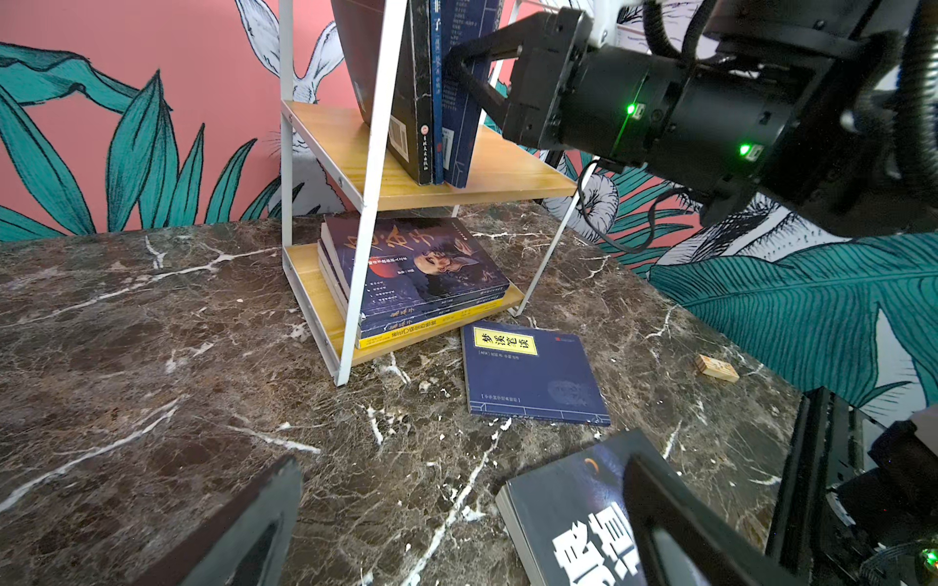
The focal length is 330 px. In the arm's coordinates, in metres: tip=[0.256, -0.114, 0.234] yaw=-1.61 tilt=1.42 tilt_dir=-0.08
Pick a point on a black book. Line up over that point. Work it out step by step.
Black book: at (415, 149)
Where the gripper would land: below the image
Gap right in the image ~ -0.035 m
Gap up in the image ~ 0.220 m
Image right, in the arm's axes = (cos(yaw), sin(yaw)) = (cos(-1.61), sin(-1.61)) = (-0.039, -0.999)
Image up, in the arm's axes = (-sin(yaw), cos(yaw)) = (0.999, -0.039)
Move = gap right * image right + gap up * image up = -0.035 * (-0.039, -0.999) + 0.220 * (0.999, -0.039) = (0.221, 0.026) m
New position = tip + move = (0.256, -0.114) + (0.221, 0.026) = (0.477, -0.088) m
Distance to move = sqrt(0.221**2 + 0.026**2) = 0.223 m
Lined up before moving (within 0.02 m)? 0.223 >= 0.02, so no
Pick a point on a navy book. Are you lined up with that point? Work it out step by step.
Navy book: at (529, 373)
Where the gripper would land: below the image
Gap right in the image ~ 0.156 m
Gap up in the image ~ 0.239 m
Image right, in the arm's axes = (cos(yaw), sin(yaw)) = (cos(-1.61), sin(-1.61)) = (-0.039, -0.999)
Image up, in the arm's axes = (-sin(yaw), cos(yaw)) = (0.999, -0.039)
Move = gap right * image right + gap up * image up = 0.156 * (-0.039, -0.999) + 0.239 * (0.999, -0.039) = (0.233, -0.165) m
New position = tip + move = (0.256, -0.114) + (0.233, -0.165) = (0.489, -0.279) m
Distance to move = sqrt(0.233**2 + (-0.165)**2) = 0.286 m
Lined up (within 0.02 m)? 0.286 >= 0.02, so no
